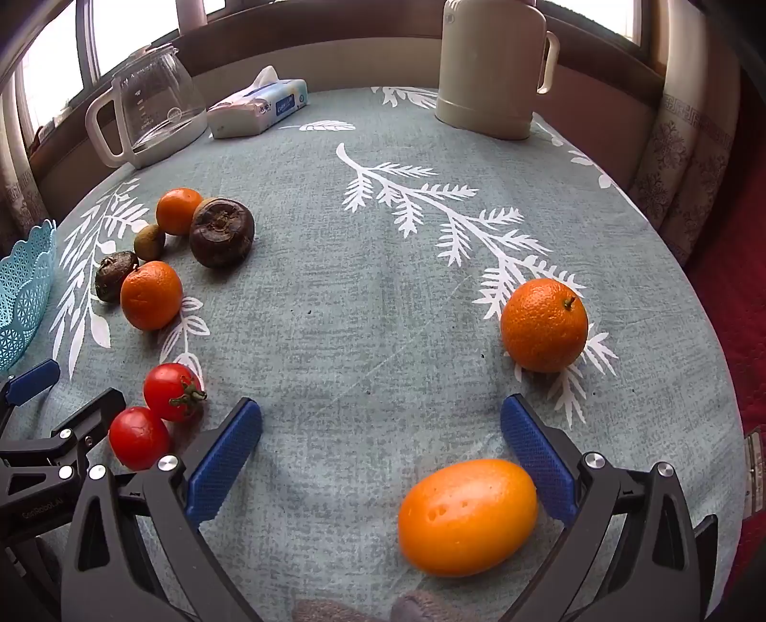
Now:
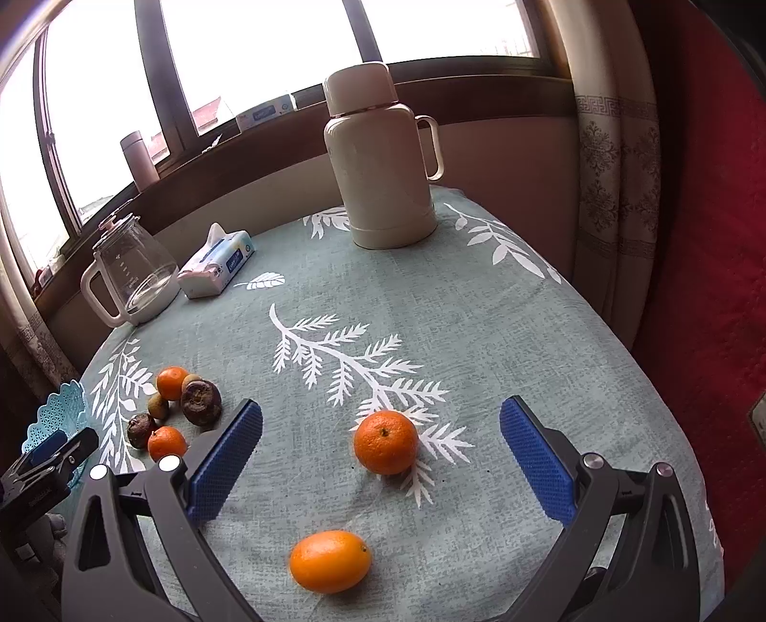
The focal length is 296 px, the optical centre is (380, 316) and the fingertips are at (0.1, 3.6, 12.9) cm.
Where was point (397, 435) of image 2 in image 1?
[579, 312]
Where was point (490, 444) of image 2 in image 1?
[631, 360]
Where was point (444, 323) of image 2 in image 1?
[564, 218]
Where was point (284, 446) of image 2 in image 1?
[366, 308]
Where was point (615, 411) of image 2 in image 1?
[715, 365]
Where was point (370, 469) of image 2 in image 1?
[525, 359]
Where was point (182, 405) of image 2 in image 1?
[190, 235]
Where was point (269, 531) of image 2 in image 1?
[327, 455]
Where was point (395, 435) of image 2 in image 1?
[578, 312]
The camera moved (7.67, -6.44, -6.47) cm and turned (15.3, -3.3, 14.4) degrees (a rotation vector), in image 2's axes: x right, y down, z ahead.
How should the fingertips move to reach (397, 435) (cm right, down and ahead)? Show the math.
Match in image 1: (579, 312)
Lens distortion: too large to triangulate
Estimated depth ≈ 15.9 cm
Right of the camera ≈ 1.0 cm
Down from the camera ≈ 6.8 cm
Offset = (right, down, depth) - fingertips = (1.0, 6.8, 15.9) - (0.1, 3.6, 12.9) = (0.9, 3.2, 3.0) cm
Between the fingers? no
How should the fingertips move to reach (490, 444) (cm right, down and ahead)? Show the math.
Match in image 1: (631, 360)
Lens distortion: too large to triangulate
Estimated depth ≈ 16.5 cm
Right of the camera ≈ 6.9 cm
Down from the camera ≈ 8.1 cm
Offset = (right, down, depth) - fingertips = (6.9, 8.1, 16.5) - (0.1, 3.6, 12.9) = (6.8, 4.5, 3.6) cm
Between the fingers? no
